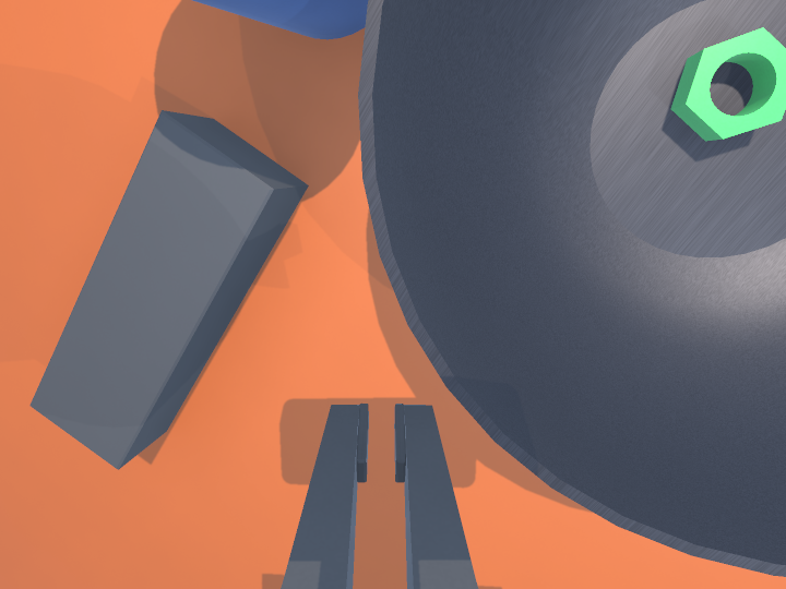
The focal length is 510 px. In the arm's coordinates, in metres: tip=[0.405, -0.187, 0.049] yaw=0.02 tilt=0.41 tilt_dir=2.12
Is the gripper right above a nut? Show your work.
Nut: pixel (764, 92)
Going straight down, the gripper lands at: (427, 317)
Gap right in the image ≈ 0.097 m
Gap up in the image ≈ 0.079 m
Image right, in the arm's axes = (cos(yaw), sin(yaw)) = (cos(0.02), sin(0.02)) = (1.000, 0.020)
Image up, in the arm's axes = (-sin(yaw), cos(yaw)) = (-0.020, 1.000)
Move = gap right · image right + gap up · image up = 0.097 · (1.000, 0.020) + 0.079 · (-0.020, 1.000) = (0.095, 0.081) m
Target = tip + move = (0.405, -0.187) + (0.095, 0.081) = (0.500, -0.106) m
Distance to move = √(0.095² + 0.081²) = 0.125 m
Lined up (within 0.02 m)? 0.125 ≥ 0.02, so no
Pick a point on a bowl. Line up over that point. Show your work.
Bowl: pixel (592, 251)
Going straight down, the gripper lands at: (427, 317)
Gap right in the image ≈ 0.056 m
Gap up in the image ≈ 0.030 m
Image right, in the arm's axes = (cos(yaw), sin(yaw)) = (cos(0.02), sin(0.02)) = (1.000, 0.020)
Image up, in the arm's axes = (-sin(yaw), cos(yaw)) = (-0.020, 1.000)
Move = gap right · image right + gap up · image up = 0.056 · (1.000, 0.020) + 0.030 · (-0.020, 1.000) = (0.055, 0.031) m
Target = tip + move = (0.405, -0.187) + (0.055, 0.031) = (0.460, -0.156) m
Distance to move = √(0.055² + 0.031²) = 0.063 m
Already lined up (within 0.02 m)? 0.063 ≥ 0.02, so no
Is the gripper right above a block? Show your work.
Block: pixel (165, 284)
Going straight down, the gripper lands at: (427, 317)
Gap right in the image ≈ -0.089 m
Gap up in the image ≈ 0.016 m
Image right, in the arm's axes = (cos(yaw), sin(yaw)) = (cos(0.02), sin(0.02)) = (1.000, 0.020)
Image up, in the arm's axes = (-sin(yaw), cos(yaw)) = (-0.020, 1.000)
Move = gap right · image right + gap up · image up = -0.089 · (1.000, 0.020) + 0.016 · (-0.020, 1.000) = (-0.089, 0.014) m
Target = tip + move = (0.405, -0.187) + (-0.089, 0.014) = (0.316, -0.173) m
Distance to move = √((-0.089)² + 0.014²) = 0.090 m
Lined up (within 0.02 m)? 0.090 ≥ 0.02, so no
